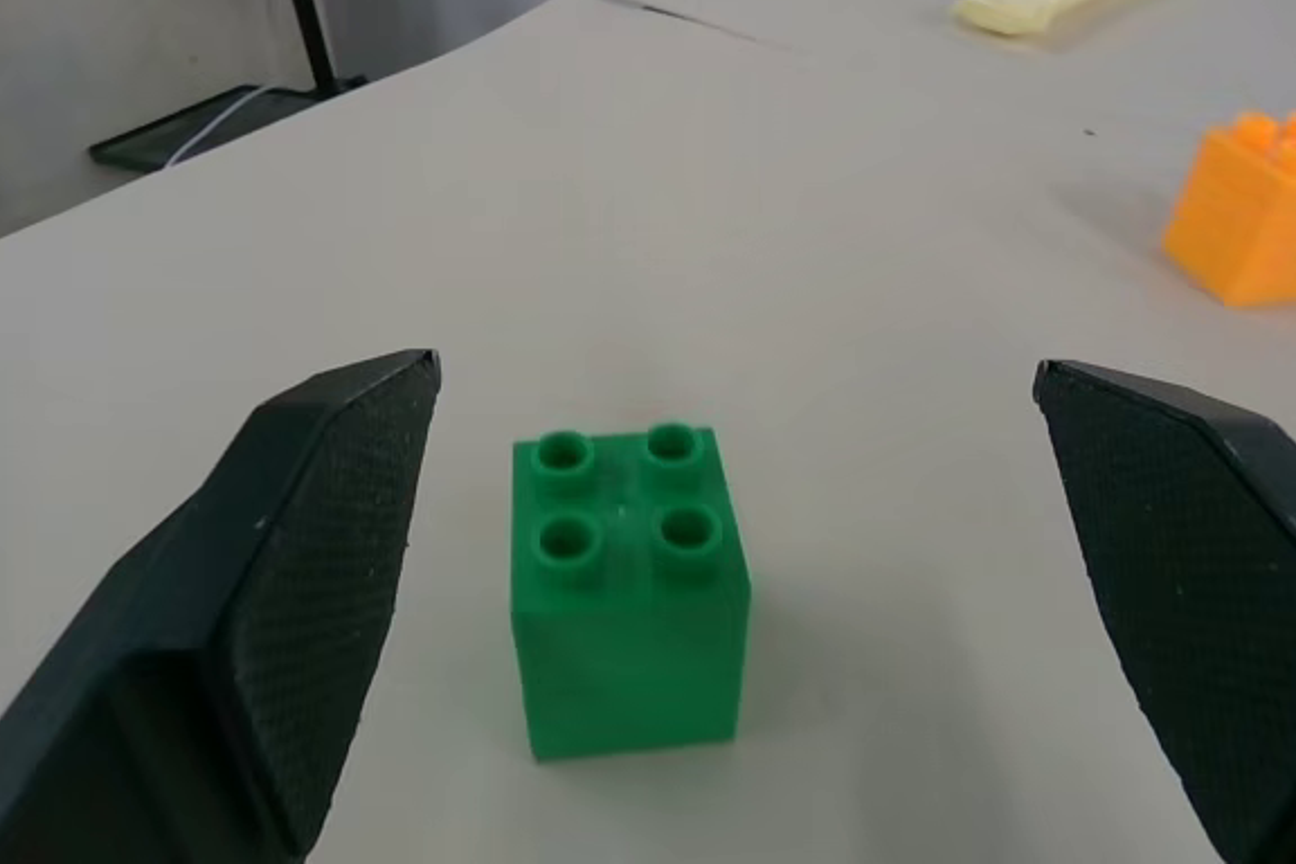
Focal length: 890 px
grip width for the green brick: 1.2 inches
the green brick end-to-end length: 1.9 inches
